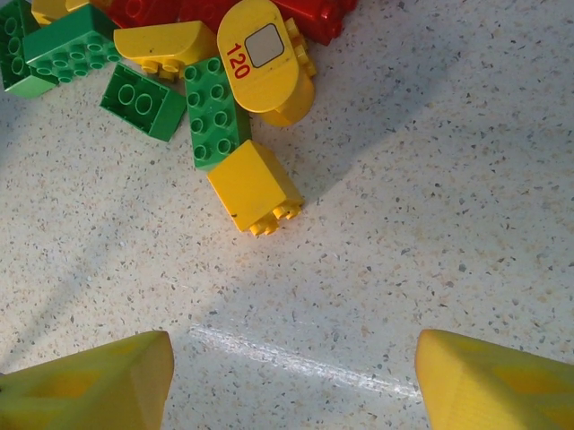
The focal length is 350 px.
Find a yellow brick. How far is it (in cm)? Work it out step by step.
Location: (256, 186)
Endpoints: (231, 154), (278, 224)
Size in pixels = sqrt((278 - 231)**2 + (224 - 154)**2) = 84 px
Physical size ~ 4.7 cm
Distance from the camera = focal length * physical size / size in pixels = 350 * 4.7 / 84 = 19.6 cm
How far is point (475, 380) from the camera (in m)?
0.066
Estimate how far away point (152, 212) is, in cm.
24.1
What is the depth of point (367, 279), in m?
0.193
